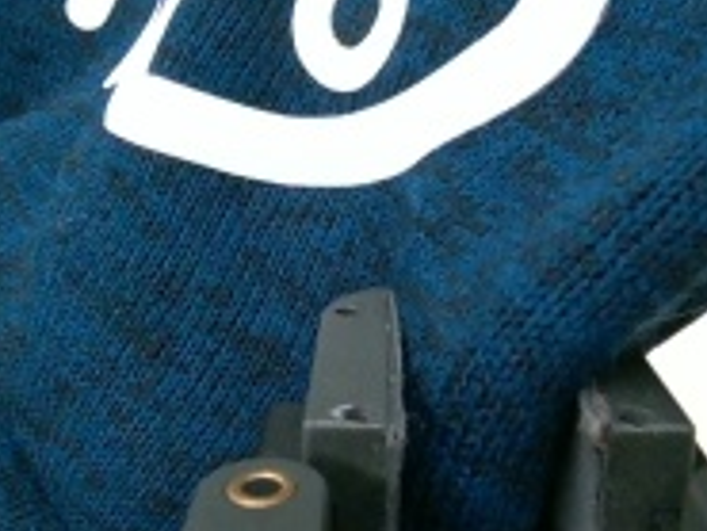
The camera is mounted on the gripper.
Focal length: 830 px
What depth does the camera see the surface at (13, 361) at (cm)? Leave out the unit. 13.4
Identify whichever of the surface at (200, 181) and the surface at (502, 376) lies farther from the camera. surface at (200, 181)
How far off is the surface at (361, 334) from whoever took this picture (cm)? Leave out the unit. 8.7
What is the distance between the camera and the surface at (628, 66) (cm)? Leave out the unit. 8.6
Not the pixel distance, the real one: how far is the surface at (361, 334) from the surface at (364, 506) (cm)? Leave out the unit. 2.1
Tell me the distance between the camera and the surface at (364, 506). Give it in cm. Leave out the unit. 7.1
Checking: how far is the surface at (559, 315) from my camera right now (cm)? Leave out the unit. 7.9
